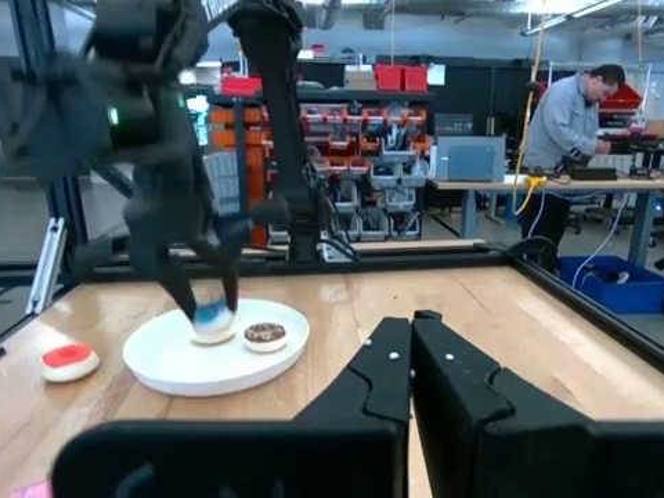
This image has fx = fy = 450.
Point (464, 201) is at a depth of 2.32 m.
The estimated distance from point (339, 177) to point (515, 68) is 3.00 m.
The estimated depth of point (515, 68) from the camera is 4.31 m.
